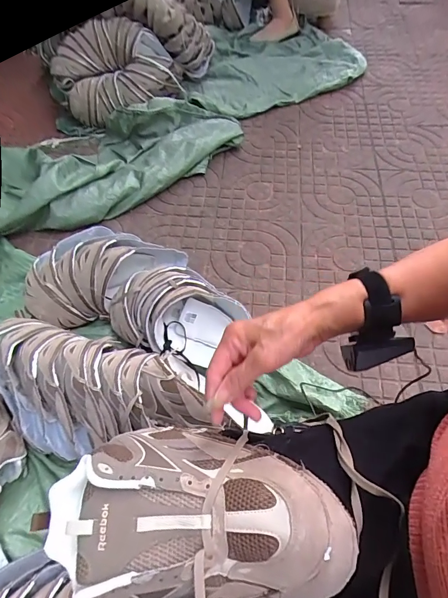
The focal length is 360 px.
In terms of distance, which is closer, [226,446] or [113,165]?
[226,446]

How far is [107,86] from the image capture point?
3.503ft

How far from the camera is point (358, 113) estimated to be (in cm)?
128.3

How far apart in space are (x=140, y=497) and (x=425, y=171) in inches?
48.68

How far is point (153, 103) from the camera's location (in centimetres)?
106.2

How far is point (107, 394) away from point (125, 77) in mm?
928

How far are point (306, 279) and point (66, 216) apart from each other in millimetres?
643

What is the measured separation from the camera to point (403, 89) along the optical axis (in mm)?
1347

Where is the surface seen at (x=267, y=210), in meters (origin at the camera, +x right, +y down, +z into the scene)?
(0.126, -0.256, 1.047)

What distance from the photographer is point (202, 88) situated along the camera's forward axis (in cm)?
126.0

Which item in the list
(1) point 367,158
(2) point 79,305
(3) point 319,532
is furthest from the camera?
(1) point 367,158

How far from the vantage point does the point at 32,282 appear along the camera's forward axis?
2.443 ft

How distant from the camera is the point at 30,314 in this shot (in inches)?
30.05

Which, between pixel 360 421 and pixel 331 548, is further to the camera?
pixel 360 421

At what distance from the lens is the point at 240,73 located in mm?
1274

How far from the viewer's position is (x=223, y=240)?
38.94 inches

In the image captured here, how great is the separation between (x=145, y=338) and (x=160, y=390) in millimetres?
160

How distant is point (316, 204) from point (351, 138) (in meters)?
0.331

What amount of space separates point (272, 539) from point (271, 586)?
5.0cm

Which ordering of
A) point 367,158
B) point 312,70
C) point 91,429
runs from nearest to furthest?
1. point 91,429
2. point 367,158
3. point 312,70

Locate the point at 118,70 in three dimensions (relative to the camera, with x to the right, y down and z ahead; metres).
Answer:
(-0.317, -0.688, 1.085)

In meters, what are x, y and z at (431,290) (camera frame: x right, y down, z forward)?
(0.193, -0.008, 0.336)

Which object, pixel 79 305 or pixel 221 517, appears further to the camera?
pixel 79 305
